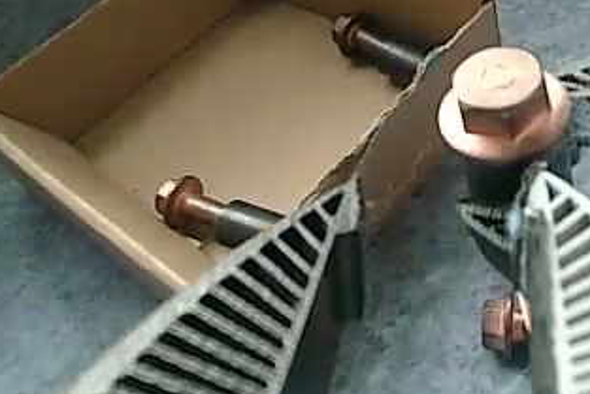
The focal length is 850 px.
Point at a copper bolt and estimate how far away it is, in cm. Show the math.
Pixel: (506, 313)
Edge pixels: (507, 295), (507, 361)
Size in pixels = 361 − 295 = 66 px
Actual size ≈ 2.0 cm
Distance from the camera = focal length × actual size ÷ size in pixels = 850 × 2.0 ÷ 66 = 25.8 cm
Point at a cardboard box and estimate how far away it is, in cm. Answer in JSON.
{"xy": [208, 72], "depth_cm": 37.6}
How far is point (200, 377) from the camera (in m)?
0.091
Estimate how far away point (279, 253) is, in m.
0.112
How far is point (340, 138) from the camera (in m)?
0.337
